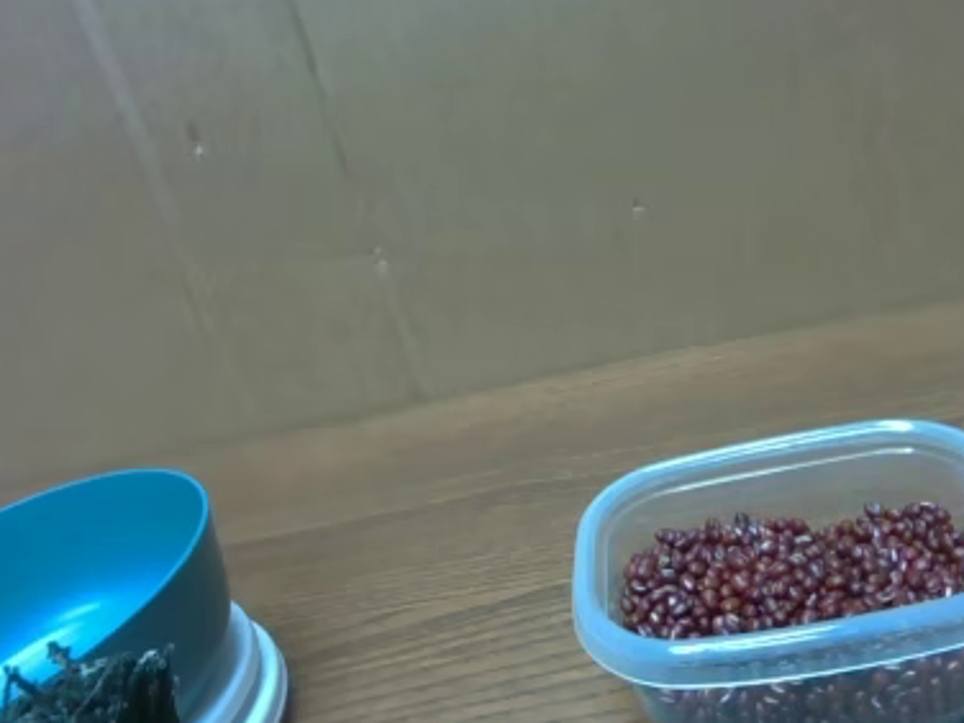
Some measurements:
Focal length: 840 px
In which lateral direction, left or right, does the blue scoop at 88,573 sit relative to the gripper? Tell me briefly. Aligning the TCP with the blue scoop at 88,573 requires a shift to the left.
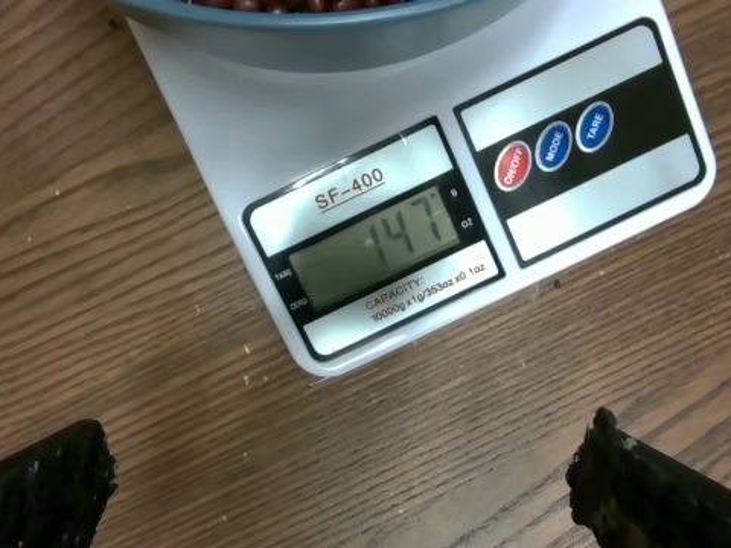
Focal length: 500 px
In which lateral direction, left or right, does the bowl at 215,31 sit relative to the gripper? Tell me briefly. Aligning the TCP with the bowl at 215,31 requires a shift to the left.
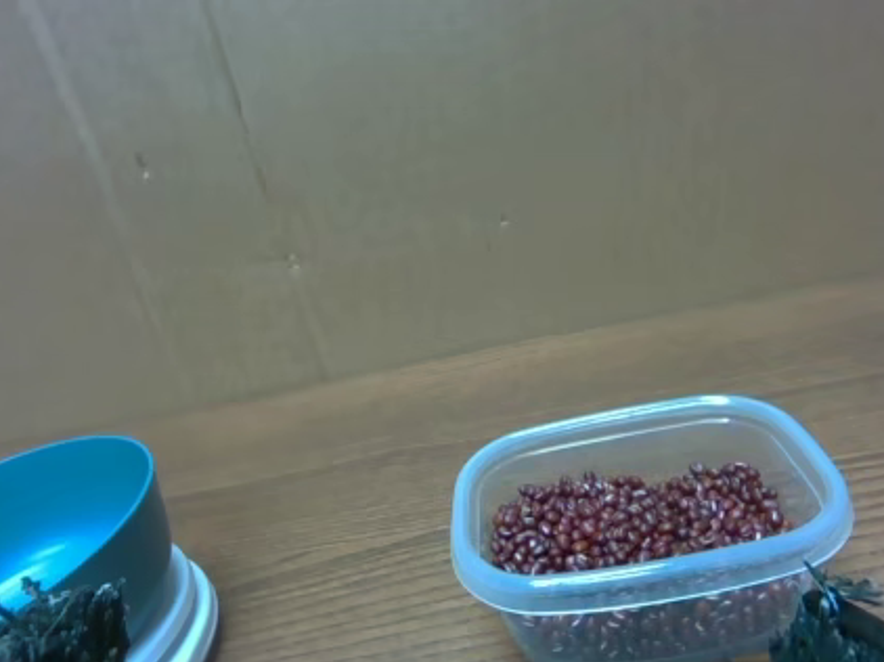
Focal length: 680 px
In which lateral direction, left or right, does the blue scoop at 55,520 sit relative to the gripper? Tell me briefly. Aligning the TCP with the blue scoop at 55,520 requires a shift to the left.
